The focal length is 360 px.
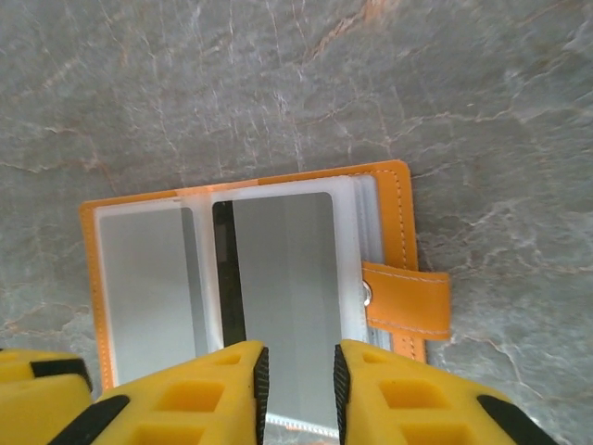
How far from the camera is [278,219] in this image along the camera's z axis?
136 millimetres

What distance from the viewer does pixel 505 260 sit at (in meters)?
0.121

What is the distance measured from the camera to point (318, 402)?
135 mm

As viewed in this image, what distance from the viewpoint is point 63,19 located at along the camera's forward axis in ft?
0.615

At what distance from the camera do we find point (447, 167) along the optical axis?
0.412 feet

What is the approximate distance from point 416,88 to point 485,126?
0.087 ft

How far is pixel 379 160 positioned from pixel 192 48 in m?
0.098

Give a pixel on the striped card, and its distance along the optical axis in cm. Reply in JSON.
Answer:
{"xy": [283, 278], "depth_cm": 13.7}

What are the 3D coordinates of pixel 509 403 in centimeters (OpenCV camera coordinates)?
(3.5, 3.1, 6.1)

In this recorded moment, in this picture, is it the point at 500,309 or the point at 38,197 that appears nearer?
the point at 500,309

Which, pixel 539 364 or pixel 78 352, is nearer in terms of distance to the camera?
pixel 539 364

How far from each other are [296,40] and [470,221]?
9.5 centimetres

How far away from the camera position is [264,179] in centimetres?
14.7

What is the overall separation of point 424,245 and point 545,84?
0.208 feet

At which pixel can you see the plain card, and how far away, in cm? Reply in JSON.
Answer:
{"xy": [148, 287], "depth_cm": 16.6}

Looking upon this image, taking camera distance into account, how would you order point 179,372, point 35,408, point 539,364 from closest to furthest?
point 179,372 < point 35,408 < point 539,364

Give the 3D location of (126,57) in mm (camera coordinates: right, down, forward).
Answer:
(-84, -78, 174)

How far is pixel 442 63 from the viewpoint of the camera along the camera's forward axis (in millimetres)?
124

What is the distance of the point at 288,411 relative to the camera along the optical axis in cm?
14.0
